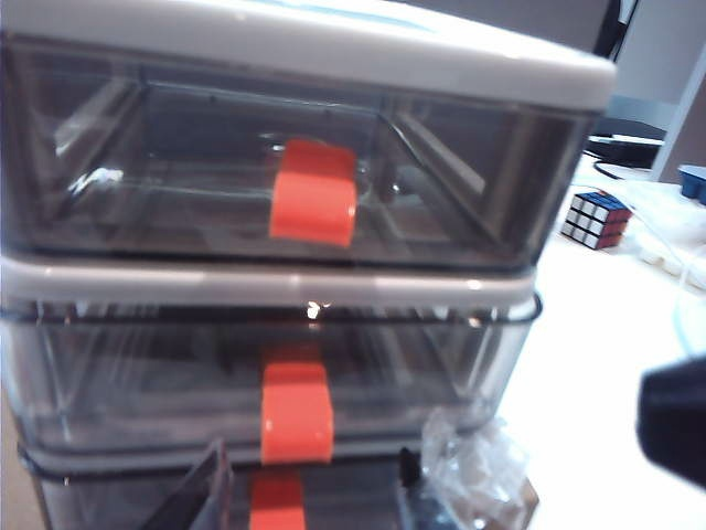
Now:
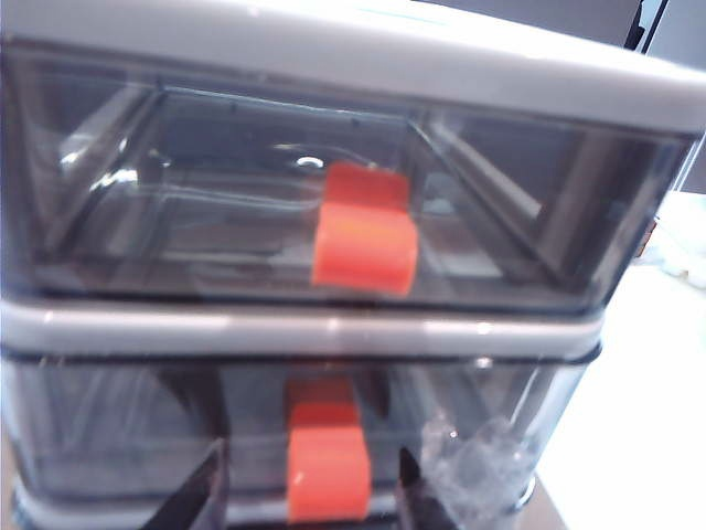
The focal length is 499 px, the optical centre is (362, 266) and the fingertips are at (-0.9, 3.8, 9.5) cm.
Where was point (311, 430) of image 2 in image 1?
[282, 382]
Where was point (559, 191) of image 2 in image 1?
[499, 169]
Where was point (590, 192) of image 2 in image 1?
[521, 167]
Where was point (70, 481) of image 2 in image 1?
[67, 435]
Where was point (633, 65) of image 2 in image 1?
[545, 54]
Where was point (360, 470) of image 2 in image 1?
[323, 416]
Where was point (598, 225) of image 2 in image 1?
[528, 196]
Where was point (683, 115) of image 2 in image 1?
[585, 94]
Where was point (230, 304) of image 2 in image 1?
[205, 262]
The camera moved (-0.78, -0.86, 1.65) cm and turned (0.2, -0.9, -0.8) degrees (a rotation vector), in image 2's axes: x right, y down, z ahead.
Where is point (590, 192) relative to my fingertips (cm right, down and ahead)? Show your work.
Same point in image 1: (521, 167)
Lens distortion: small
Without the rotation = (521, 167) rotated by (-0.2, 0.9, 0.8) degrees = (531, 171)
Parallax in x = 531 - 590 = -59 px
Pixels from centre = 531 - 362 = 169 px
Depth = (focal length * move right - pixels from centre * move ahead) / parallax = (499 * (-0.78) - 169 * 1.65) / (-59) = (-389.22 - 278.85) / (-59) = -668.07 / (-59) = 11.3 cm
Right of the camera = (x - centre x) * depth / focal length = (590 - 362) * 11.3 / 499 = 5.2 cm
Down from the camera = (y - centre y) * depth / focal length = (192 - 266) * 11.3 / 499 = -1.7 cm
From the fingertips = (right, down, depth) - fingertips = (5.2, -1.7, 11.3) - (-0.9, 3.8, 9.5) = (6.1, -5.5, 1.8) cm
Is that point where the fingertips would close? no
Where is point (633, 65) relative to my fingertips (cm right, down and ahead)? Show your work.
Same point in image 1: (545, 54)
Lens distortion: small
Without the rotation = (545, 54) rotated by (-0.2, 0.9, 0.8) degrees = (557, 57)
Parallax in x = 557 - 633 = -76 px
Pixels from centre = 557 - 362 = 195 px
Depth = (focal length * move right - pixels from centre * move ahead) / parallax = (499 * (-0.78) - 195 * 1.65) / (-76) = (-389.22 - 321.75) / (-76) = -710.97 / (-76) = 9.4 cm
Right of the camera = (x - centre x) * depth / focal length = (633 - 362) * 9.4 / 499 = 5.1 cm
Down from the camera = (y - centre y) * depth / focal length = (65 - 266) * 9.4 / 499 = -3.8 cm
From the fingertips = (right, down, depth) - fingertips = (5.1, -3.8, 9.4) - (-0.9, 3.8, 9.5) = (6.0, -7.6, -0.1) cm
Is that point where the fingertips would close? no
